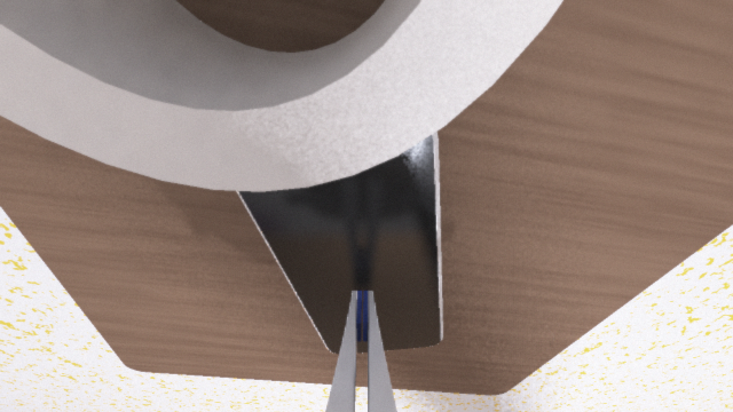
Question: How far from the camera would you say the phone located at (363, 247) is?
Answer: Around 12.6cm.

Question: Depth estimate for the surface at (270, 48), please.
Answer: It's roughly 8.4cm from the lens.

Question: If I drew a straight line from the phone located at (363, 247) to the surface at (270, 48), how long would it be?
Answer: About 8.2cm apart.

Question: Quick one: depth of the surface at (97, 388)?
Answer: Roughly 24.7cm from the viewpoint.

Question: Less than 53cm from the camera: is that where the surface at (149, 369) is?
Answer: yes

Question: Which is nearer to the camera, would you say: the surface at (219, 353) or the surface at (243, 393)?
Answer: I'd say the surface at (219, 353).

